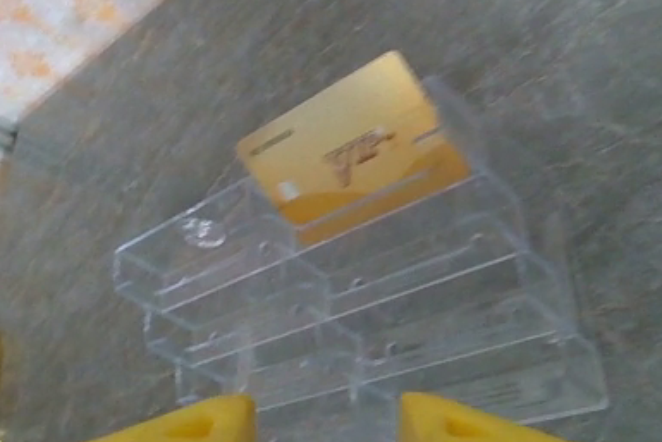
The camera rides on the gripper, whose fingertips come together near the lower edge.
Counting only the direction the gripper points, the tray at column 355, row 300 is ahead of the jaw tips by 0.176 meters.
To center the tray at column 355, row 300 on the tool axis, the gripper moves 0.012 meters to the right and 0.109 meters down.
